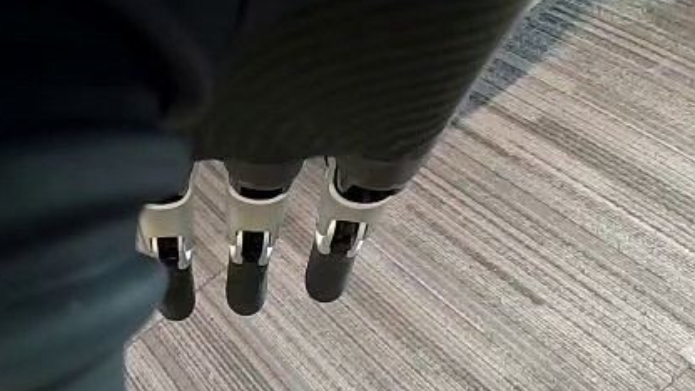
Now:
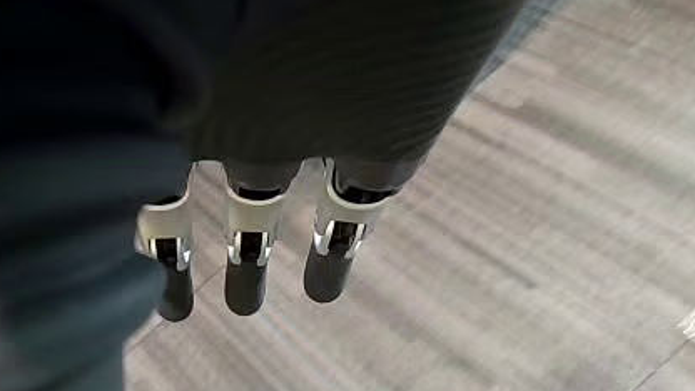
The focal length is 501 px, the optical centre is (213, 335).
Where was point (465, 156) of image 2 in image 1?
[479, 167]
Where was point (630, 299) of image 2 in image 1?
[637, 322]
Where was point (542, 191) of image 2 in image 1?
[554, 206]
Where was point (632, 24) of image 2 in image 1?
[654, 42]
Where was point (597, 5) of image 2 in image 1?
[619, 21]
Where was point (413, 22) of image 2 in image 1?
on the gripper
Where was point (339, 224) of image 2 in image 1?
on the gripper
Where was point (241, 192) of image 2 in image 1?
on the gripper
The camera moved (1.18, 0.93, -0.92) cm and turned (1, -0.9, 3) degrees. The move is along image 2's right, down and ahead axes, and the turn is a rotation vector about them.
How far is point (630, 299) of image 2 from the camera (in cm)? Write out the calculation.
In image 1: (637, 322)
Lens distortion: small
Without the rotation = (637, 322) rotated by (-1, 0.9, -3) degrees = (649, 308)
Disparity in x = 649 − 630 = 19 px
Pixels from centre = 649 − 213 = 436 px
Depth = (focal length × move right − pixels from centre × move ahead) ÷ disparity = (501 × 1.18 − 436 × (-0.92)) ÷ 19 = (591.18 − (-401.12)) ÷ 19 = 992.3 ÷ 19 = 52.2 cm
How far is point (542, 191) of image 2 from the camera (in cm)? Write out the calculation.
In image 1: (554, 206)
Lens distortion: small
Without the rotation = (554, 206) rotated by (-1, 0.9, -3) degrees = (557, 196)
Disparity in x = 557 − 542 = 15 px
Pixels from centre = 557 − 213 = 344 px
Depth = (focal length × move right − pixels from centre × move ahead) ÷ disparity = (501 × 1.18 − 344 × (-0.92)) ÷ 15 = (591.18 − (-316.48)) ÷ 15 = 907.66 ÷ 15 = 60.5 cm
